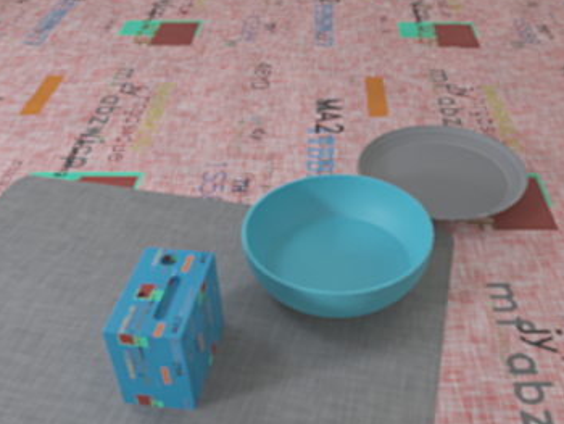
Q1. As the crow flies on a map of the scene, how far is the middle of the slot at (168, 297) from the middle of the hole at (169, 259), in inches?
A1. 1.4

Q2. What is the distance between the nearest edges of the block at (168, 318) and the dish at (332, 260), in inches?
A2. 1.2

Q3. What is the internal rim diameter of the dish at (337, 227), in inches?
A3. 5.7

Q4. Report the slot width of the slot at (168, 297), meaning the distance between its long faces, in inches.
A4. 0.3

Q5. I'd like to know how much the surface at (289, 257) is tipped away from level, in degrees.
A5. 0

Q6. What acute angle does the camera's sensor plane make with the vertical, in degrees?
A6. 37

